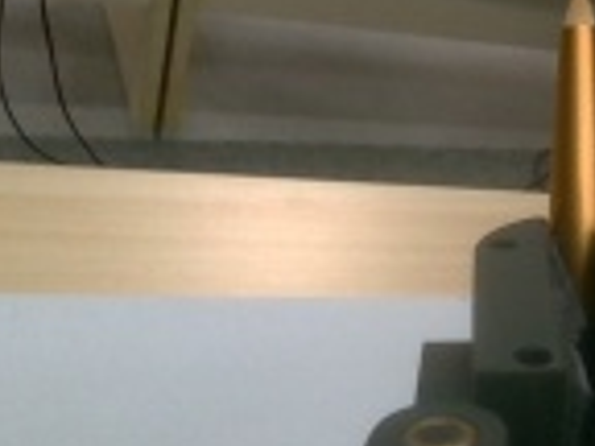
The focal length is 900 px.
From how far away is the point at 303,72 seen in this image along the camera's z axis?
75.37 inches

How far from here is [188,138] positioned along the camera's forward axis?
164.3 cm

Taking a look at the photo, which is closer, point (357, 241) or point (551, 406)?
point (551, 406)

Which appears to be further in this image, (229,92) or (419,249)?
(229,92)

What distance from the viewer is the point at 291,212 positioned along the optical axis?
404 millimetres

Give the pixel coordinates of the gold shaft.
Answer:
(576, 125)

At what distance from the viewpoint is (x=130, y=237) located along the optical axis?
0.37 meters

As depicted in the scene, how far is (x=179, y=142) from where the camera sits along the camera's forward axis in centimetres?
162.7

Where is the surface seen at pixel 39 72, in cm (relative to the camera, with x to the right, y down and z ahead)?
(-42.4, -25.6, 166.2)

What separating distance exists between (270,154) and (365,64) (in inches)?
17.11

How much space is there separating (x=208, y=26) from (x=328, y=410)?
1.73 m

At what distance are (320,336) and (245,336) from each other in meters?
0.03

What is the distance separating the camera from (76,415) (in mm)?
271

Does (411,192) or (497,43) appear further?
(497,43)

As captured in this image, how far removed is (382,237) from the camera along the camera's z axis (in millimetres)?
402

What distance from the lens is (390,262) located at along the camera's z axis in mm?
389

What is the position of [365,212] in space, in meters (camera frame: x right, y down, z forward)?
(0.032, -0.005, 0.415)

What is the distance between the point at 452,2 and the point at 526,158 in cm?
44.0
